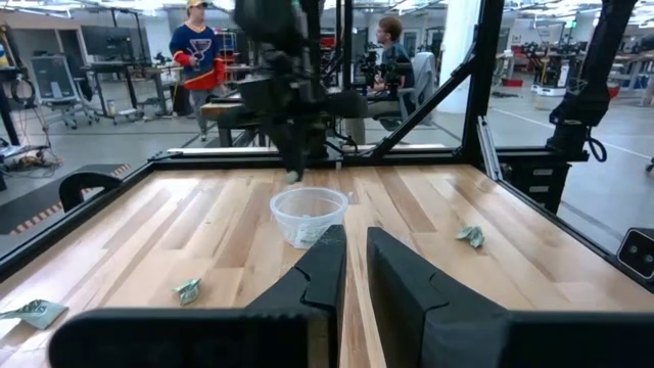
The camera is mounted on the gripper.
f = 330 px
Q: In the end effector's frame, what displacement reaches the small pale scrap at 39,312?
A: 30 centimeters to the left / 17 centimeters down / 17 centimeters forward
